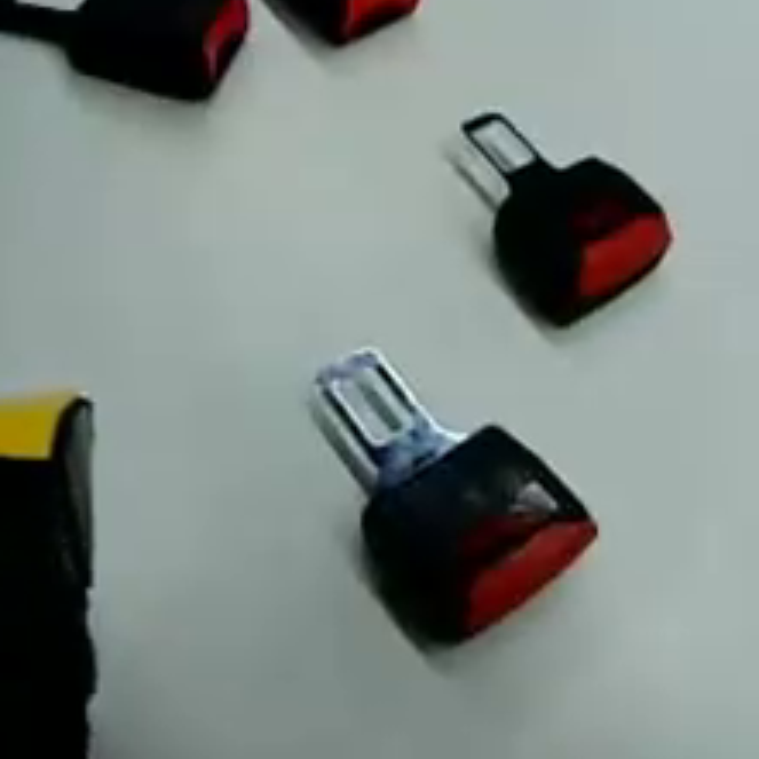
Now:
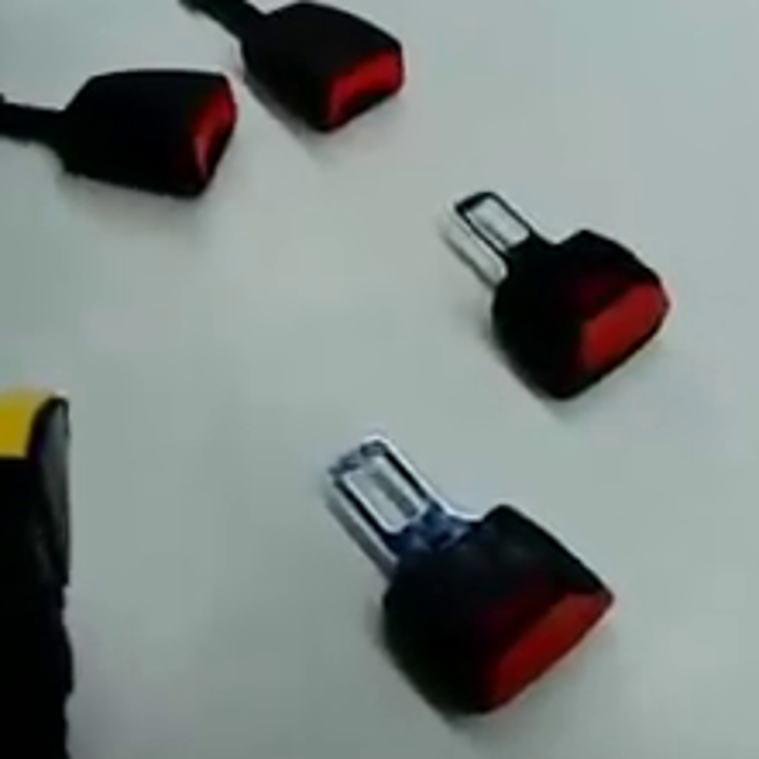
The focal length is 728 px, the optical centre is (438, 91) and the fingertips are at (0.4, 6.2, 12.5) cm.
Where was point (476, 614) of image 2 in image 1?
[456, 538]
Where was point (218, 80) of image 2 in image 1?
out of view
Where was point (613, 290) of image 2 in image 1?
[616, 219]
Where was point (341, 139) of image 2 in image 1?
[353, 52]
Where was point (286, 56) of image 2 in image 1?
out of view
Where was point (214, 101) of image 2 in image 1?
[228, 8]
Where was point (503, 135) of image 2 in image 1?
[514, 61]
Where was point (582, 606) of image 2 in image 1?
[565, 535]
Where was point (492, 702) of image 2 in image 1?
[468, 631]
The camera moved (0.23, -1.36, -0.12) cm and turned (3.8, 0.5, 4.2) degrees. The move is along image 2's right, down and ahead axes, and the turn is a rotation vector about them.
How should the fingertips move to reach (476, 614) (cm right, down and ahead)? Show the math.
Match in image 1: (456, 538)
Lens distortion: too large to triangulate
Depth ~ 14.6 cm
Right of the camera ~ 0.9 cm
Down from the camera ~ 12.9 cm
From the fingertips = (right, down, depth) - fingertips = (0.9, 12.9, 14.6) - (0.4, 6.2, 12.5) = (0.5, 6.7, 2.1) cm
Between the fingers? no
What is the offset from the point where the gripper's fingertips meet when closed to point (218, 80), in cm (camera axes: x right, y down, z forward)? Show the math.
Match in image 1: out of view, so can't triangulate
Depth ~ 30.0 cm
Right of the camera ~ -9.4 cm
Down from the camera ~ -0.5 cm
From the fingertips = (right, down, depth) - fingertips = (-9.4, -0.5, 30.0) - (0.4, 6.2, 12.5) = (-9.8, -6.7, 17.5) cm
Between the fingers? no
